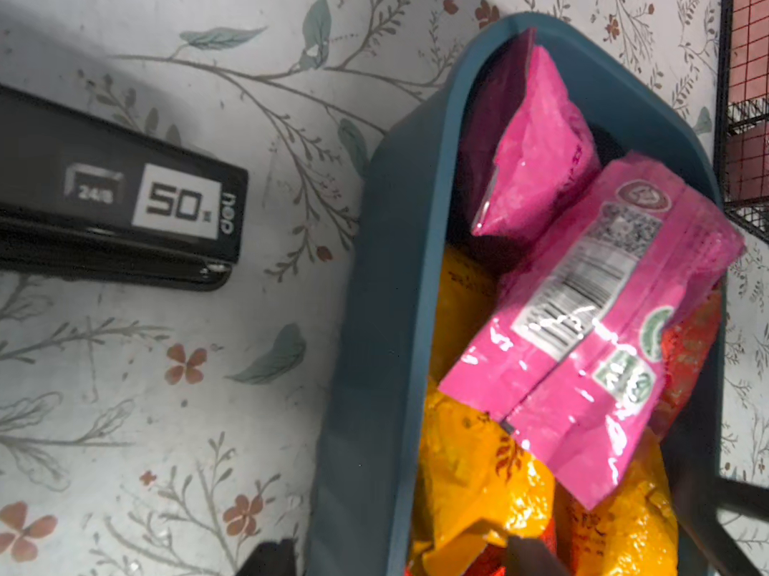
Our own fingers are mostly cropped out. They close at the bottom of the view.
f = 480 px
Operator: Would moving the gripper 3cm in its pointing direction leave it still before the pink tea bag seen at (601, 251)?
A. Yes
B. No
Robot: A. Yes
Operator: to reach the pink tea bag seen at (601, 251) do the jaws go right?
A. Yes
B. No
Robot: A. Yes
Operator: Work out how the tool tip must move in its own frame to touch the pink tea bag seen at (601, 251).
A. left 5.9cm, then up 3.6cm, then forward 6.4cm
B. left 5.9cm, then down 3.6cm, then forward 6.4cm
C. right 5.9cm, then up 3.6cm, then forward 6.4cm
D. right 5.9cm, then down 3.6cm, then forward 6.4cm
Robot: C. right 5.9cm, then up 3.6cm, then forward 6.4cm
